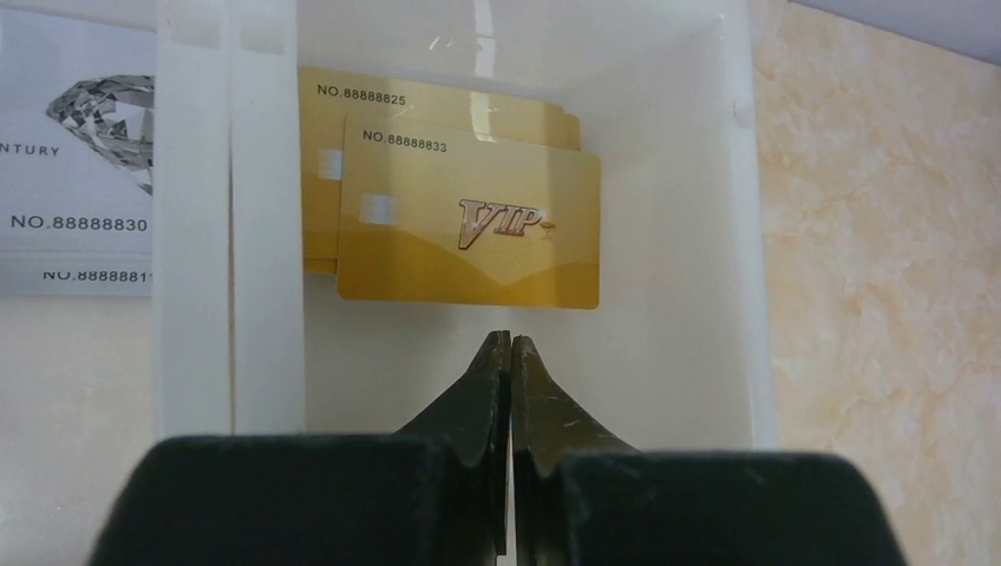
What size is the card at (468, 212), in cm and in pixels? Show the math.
True span ≈ 7.7 cm
Opposite edges: (341, 207), (598, 218)
Span in pixels = √((598 - 341)² + (218 - 207)²) = 257 px
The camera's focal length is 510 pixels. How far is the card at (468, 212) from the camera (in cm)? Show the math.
Depth = focal length × true span / span in pixels = 510 × 7.7 / 257 = 15.3 cm
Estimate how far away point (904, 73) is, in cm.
29.5
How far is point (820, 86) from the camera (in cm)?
26.4
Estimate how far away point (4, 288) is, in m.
0.121
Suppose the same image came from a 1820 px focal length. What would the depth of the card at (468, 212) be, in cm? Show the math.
Depth = focal length × true span / span in pixels = 1820 × 7.7 / 257 = 54.5 cm
